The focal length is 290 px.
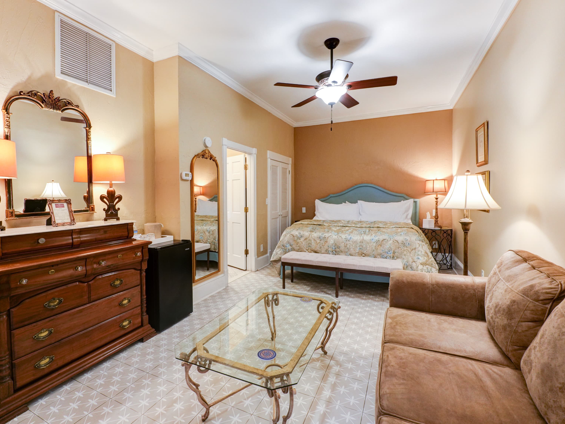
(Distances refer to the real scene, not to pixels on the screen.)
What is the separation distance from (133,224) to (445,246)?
4.96m

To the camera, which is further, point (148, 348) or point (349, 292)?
point (349, 292)

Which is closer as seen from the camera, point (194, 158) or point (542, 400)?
point (542, 400)

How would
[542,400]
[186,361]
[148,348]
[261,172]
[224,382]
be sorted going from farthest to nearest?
1. [261,172]
2. [148,348]
3. [224,382]
4. [186,361]
5. [542,400]

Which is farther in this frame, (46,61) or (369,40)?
(369,40)

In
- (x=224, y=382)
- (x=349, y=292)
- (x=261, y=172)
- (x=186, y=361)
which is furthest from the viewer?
(x=261, y=172)

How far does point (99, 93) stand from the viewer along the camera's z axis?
2573mm

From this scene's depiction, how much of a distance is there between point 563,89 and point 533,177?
0.62m

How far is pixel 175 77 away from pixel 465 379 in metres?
3.38

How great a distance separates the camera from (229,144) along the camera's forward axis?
3.90 meters

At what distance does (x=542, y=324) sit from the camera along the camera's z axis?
4.27 feet

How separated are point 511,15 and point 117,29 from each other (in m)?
3.50

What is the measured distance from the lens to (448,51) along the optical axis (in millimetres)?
3394

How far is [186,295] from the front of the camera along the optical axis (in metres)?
2.86

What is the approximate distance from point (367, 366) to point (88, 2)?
3.60 meters

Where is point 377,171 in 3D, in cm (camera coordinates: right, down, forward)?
(186, -80, 589)

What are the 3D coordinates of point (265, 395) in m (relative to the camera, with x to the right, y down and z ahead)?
(-0.11, 1.16, 1.81)

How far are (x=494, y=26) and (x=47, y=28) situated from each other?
154 inches

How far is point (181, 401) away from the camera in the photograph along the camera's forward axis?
5.66ft

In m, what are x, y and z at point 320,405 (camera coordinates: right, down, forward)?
(0.22, 1.15, 1.74)

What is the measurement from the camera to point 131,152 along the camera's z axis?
2.88 meters

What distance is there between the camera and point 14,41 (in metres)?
1.94

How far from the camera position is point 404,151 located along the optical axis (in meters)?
5.67
